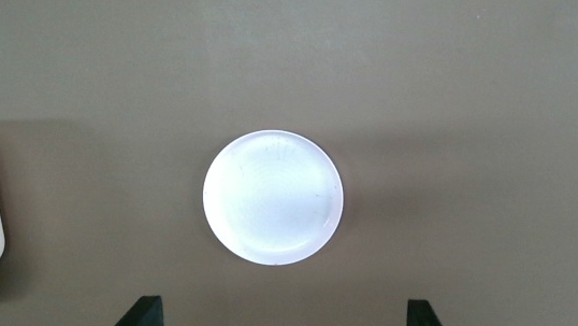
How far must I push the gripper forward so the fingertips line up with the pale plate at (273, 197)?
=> 0.402 m in the pointing direction.
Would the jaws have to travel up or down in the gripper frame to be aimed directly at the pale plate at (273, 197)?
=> Shift down.
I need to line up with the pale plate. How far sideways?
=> For the pale plate: 0.044 m left.
